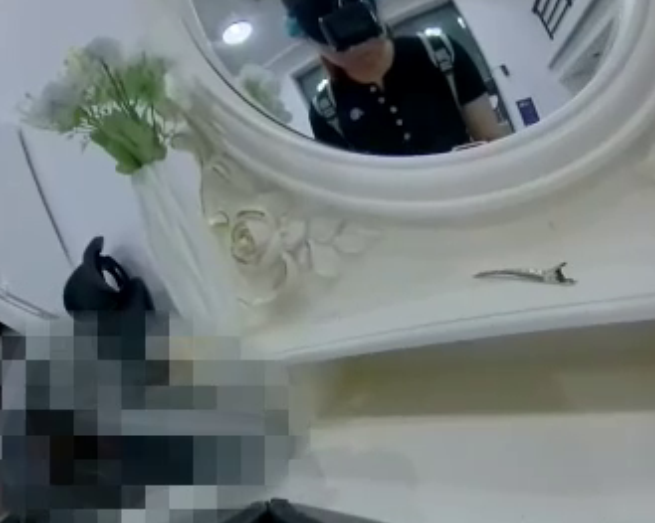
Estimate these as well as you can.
Estimate depth: point <365, 185>. Answer in metres.
The range from the camera to point <365, 185> is 0.277 m.
Estimate depth: point <464, 462>. Answer in metres.
The range from the camera to point <464, 462> is 0.164 m.
Estimate depth: point <526, 233>. Answer in metres.
The range from the camera to point <526, 233> is 0.239 m.
Estimate depth: point <371, 508>. Answer in metres.
The range from the camera to point <371, 508> is 0.148 m.
Estimate depth: point <452, 261>. Answer in metres.
The range from the camera to point <452, 261> is 0.272 m.
